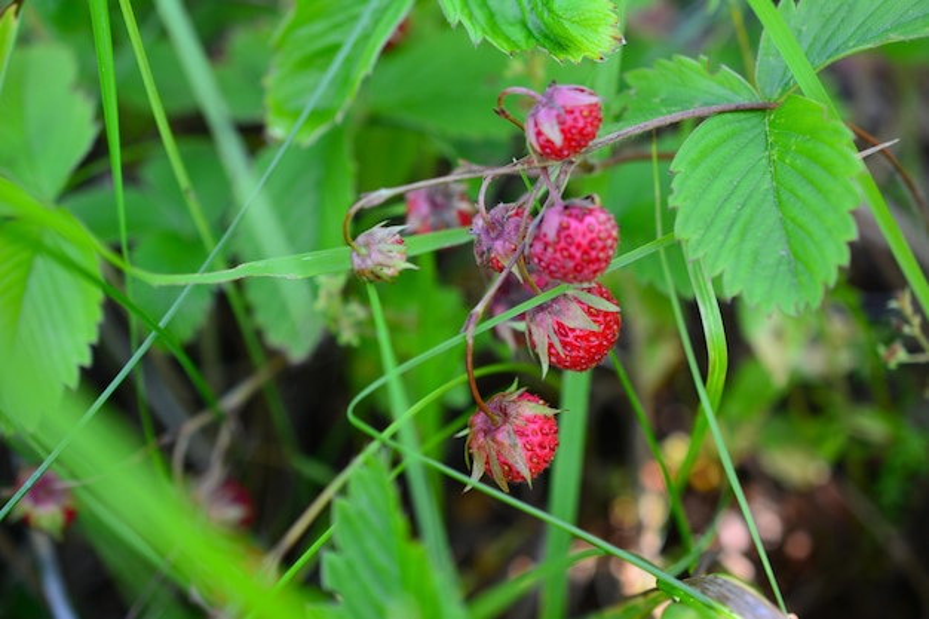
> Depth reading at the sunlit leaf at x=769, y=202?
7.0in
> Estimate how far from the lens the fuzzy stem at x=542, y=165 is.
6.5in
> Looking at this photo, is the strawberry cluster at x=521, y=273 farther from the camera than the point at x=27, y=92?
no
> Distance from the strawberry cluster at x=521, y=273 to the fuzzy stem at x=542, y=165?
0.6in
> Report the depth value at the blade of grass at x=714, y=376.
7.3in
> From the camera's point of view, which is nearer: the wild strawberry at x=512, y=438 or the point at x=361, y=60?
the wild strawberry at x=512, y=438
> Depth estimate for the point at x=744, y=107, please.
7.1in
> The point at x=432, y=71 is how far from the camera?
10.5in
